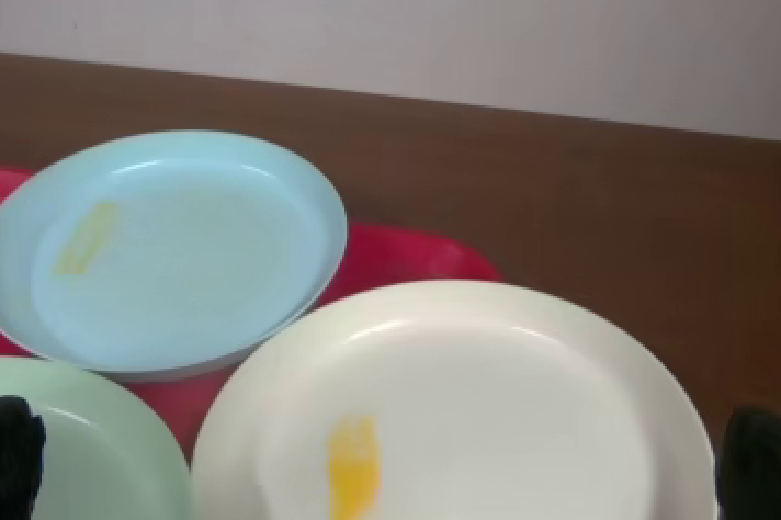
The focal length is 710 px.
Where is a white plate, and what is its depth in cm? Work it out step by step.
Position in the image: (516, 420)
Edge pixels: (205, 426), (703, 426)
Size in the image = 703 - 205 = 498 px
True size: about 18.5 cm
Distance = focal length * true size / size in the image = 710 * 18.5 / 498 = 26.4 cm
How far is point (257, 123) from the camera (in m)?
0.564
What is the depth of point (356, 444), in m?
0.283
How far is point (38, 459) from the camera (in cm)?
9.6
